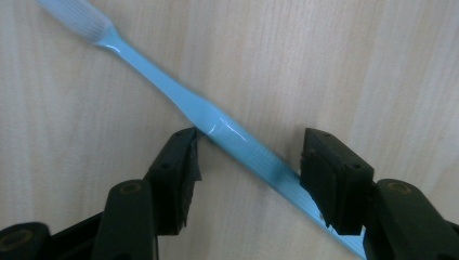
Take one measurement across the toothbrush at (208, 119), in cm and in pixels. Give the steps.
True size ≈ 1.2 cm
Edges: (200, 129), (217, 108)
Size in the image = √((217 - 200)² + (129 - 108)²) = 27 px
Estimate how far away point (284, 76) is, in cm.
9.8
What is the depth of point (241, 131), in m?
0.102
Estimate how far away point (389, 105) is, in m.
0.103
